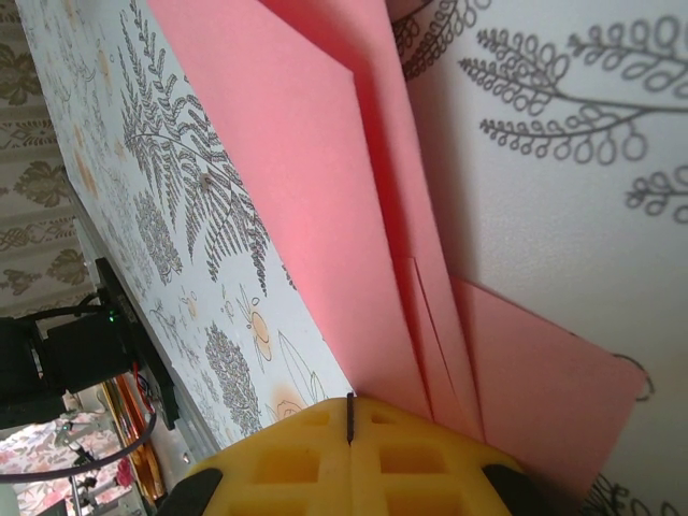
(1) Give me the depth of the spot at pixel (169, 111). Answer in centimetres. Leave out the unit.
Solution: 14.2
(2) camera distance: the spot at pixel (395, 135) less than the spot at pixel (55, 271)?
Solution: yes
(3) What's nearer the camera in this picture, the spot at pixel (413, 260) or the spot at pixel (571, 28)?
Solution: spot at pixel (571, 28)
(4) Q: distance between the spot at pixel (52, 355) and the spot at pixel (55, 271) in centimetres? Leave out the unit.
Solution: 35.3
(5) checking depth order, the spot at pixel (165, 125) or the spot at pixel (52, 355) nearer the camera?
Solution: spot at pixel (165, 125)
(6) Let me check the distance from the spot at pixel (169, 111) to the spot at pixel (413, 260). Answer in centimetres. Leave out the unit.
Solution: 11.5
(7) Report the point-to-point distance between the spot at pixel (571, 28) and the spot at pixel (395, 135). Answer in centimetres. Leave out the unit.
Solution: 2.5
